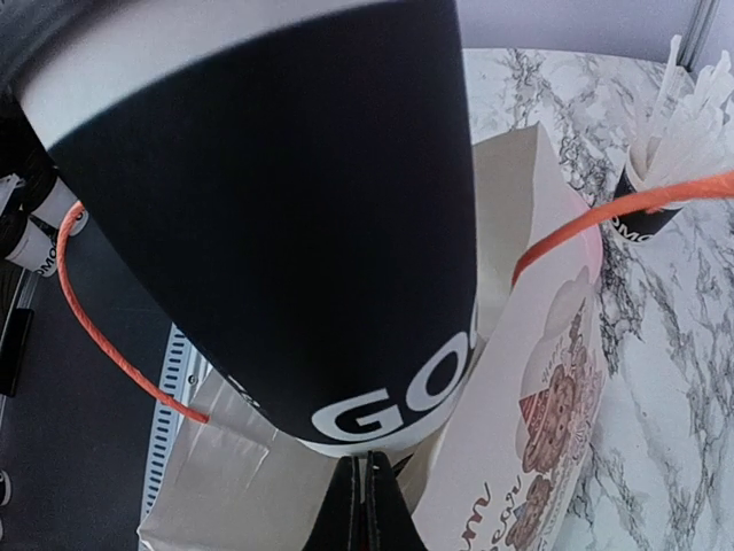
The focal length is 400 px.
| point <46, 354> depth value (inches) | 19.3 |
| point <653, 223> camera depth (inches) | 13.2 |
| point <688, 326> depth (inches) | 13.2 |
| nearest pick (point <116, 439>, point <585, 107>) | point <116, 439> |
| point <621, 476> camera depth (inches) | 11.5 |
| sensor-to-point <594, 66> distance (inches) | 20.9 |
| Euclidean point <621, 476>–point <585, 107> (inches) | 19.6 |
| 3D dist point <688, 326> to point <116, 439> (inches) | 27.6 |
